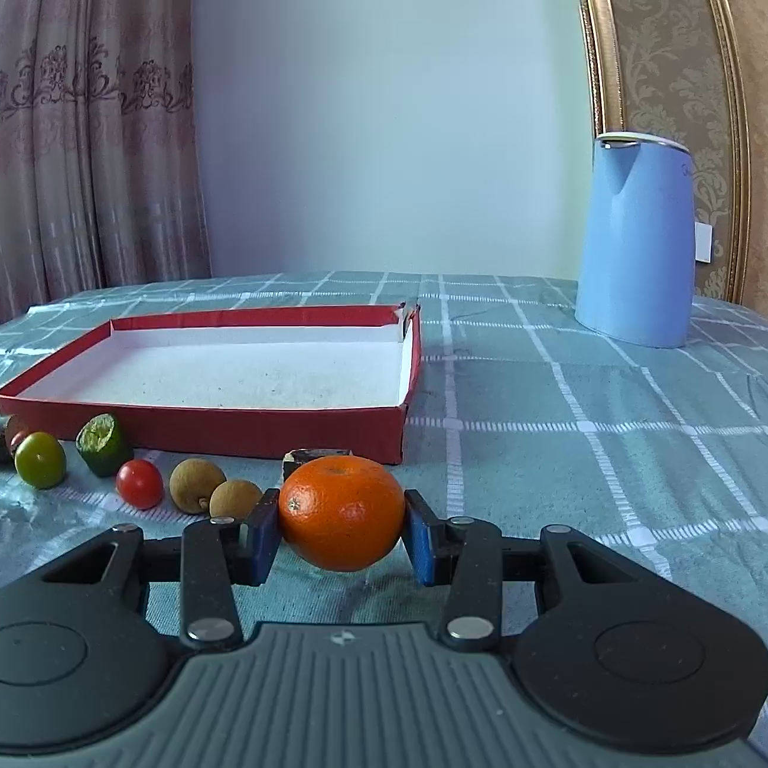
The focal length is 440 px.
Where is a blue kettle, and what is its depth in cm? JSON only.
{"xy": [637, 240], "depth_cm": 36.5}
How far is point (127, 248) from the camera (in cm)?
112.6
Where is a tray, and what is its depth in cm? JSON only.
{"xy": [250, 431], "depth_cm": 23.7}
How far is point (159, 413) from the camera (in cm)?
24.0
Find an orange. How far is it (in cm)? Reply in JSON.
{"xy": [343, 518], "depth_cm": 11.4}
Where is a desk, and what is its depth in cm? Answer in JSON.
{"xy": [611, 426], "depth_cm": 25.4}
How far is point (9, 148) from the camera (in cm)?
74.7
